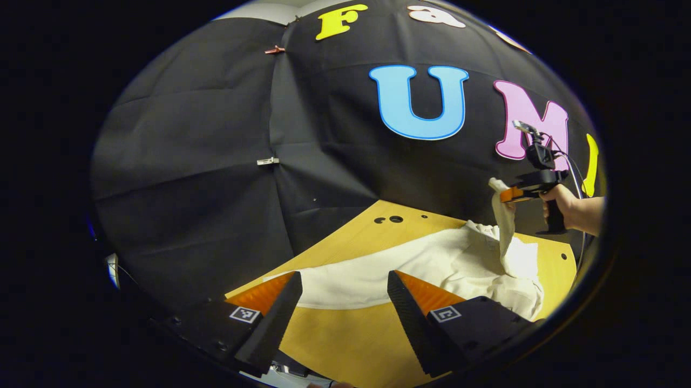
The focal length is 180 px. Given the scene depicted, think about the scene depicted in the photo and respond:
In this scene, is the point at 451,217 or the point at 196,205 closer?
the point at 196,205

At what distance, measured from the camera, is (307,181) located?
80.7 centimetres

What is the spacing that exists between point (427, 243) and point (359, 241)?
0.215 meters

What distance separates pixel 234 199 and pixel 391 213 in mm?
665

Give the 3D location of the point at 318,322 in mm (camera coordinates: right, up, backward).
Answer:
(-53, -277, -251)

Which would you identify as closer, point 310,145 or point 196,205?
point 196,205

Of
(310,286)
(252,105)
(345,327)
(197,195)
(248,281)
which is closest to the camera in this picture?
(345,327)

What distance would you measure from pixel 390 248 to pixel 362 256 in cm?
9.4

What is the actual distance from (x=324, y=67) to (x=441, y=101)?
0.520 metres

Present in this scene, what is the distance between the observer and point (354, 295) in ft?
1.058

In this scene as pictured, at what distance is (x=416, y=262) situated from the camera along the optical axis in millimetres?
399

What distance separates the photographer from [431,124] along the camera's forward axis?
18.58 inches

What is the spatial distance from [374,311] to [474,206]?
1.811ft

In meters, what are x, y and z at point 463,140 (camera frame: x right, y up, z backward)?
(0.384, 0.211, -0.438)

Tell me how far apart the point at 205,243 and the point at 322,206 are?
1.984ft

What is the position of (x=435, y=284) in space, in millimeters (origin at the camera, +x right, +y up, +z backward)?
(207, -226, -312)

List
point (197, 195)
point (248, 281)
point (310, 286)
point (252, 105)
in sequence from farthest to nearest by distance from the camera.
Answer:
1. point (248, 281)
2. point (252, 105)
3. point (197, 195)
4. point (310, 286)

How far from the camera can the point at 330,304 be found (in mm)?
296

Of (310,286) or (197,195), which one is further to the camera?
(197,195)

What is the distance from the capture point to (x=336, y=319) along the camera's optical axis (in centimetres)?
26.1

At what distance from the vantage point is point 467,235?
47.9 cm

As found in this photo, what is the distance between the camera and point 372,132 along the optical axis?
0.630 metres

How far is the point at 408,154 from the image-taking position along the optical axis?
1.949 feet
